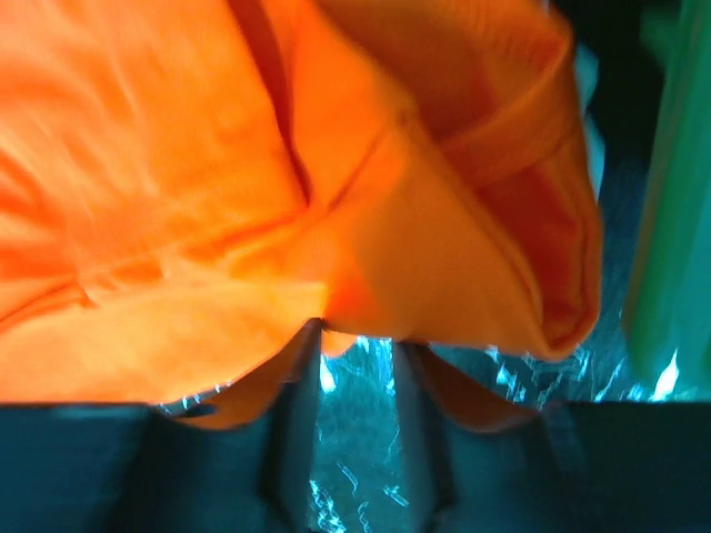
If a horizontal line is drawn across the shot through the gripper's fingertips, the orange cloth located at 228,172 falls above it.
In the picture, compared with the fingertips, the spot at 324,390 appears lower.
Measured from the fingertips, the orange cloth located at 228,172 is 6.7 cm away.
